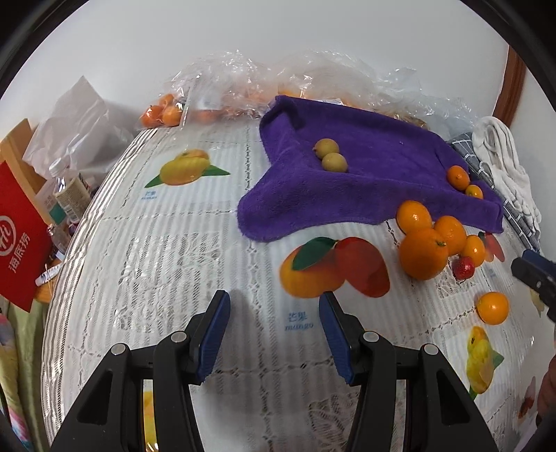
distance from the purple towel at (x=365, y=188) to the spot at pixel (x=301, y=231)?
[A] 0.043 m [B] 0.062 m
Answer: B
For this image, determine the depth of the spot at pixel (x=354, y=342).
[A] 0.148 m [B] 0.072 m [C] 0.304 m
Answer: B
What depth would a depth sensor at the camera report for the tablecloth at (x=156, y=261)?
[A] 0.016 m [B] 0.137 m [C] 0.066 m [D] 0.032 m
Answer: B
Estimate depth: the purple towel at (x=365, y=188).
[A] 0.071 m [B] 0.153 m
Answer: B
